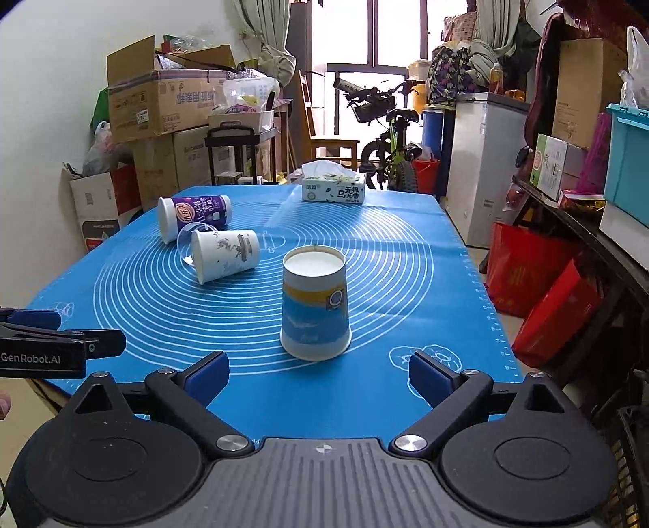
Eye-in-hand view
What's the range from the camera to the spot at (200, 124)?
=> 0.960 m.
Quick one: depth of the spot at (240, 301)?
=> 0.346 m.
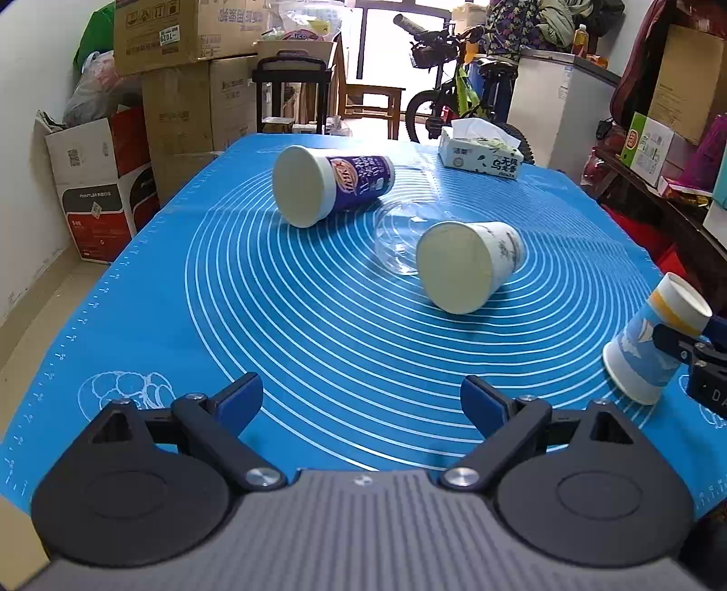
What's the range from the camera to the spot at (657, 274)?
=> 0.351 m.
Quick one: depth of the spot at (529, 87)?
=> 1.378 m.
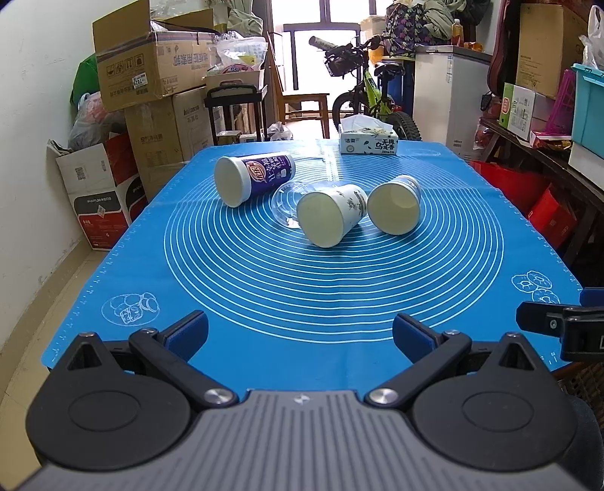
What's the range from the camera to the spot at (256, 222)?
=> 0.398 m.
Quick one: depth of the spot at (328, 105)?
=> 1.857 m.
